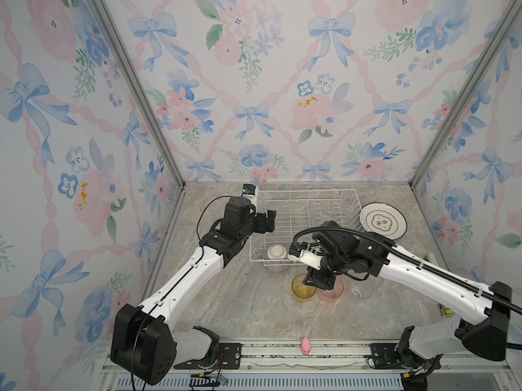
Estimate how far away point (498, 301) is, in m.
0.405
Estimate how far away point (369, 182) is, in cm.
126.8
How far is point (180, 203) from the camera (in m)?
1.177
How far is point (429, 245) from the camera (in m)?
1.012
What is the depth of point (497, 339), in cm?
39.8
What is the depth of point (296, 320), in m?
0.826
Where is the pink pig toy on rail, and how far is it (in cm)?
(306, 345), 76.7 cm
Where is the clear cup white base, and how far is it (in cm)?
(274, 269), 89.7 cm
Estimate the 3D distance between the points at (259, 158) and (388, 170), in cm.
63.9
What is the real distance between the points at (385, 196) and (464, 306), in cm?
81.4
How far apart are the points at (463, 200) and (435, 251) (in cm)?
23.3
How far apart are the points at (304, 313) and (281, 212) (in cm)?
44.9
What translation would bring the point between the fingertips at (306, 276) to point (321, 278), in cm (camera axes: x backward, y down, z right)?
10.1, -2.4, 2.7
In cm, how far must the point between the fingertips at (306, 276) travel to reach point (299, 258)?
11.5
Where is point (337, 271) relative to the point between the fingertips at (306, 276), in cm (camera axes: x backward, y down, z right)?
12.8, -4.9, 6.2
